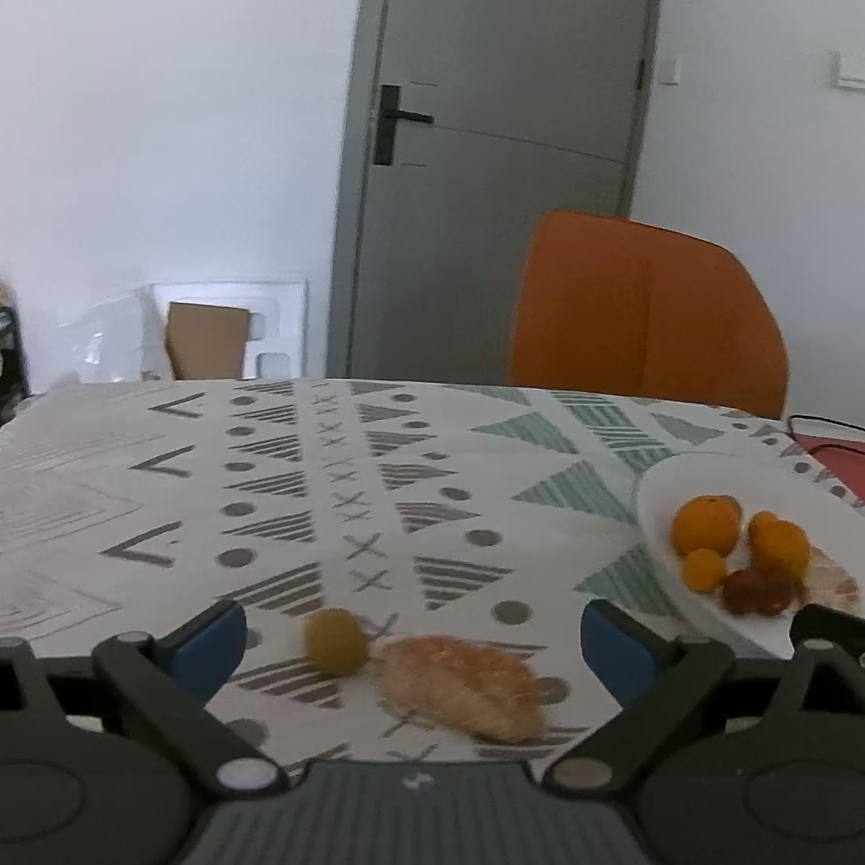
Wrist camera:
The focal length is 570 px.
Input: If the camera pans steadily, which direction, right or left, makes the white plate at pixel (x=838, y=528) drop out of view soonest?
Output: left
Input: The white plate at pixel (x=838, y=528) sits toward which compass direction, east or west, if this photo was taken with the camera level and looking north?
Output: east
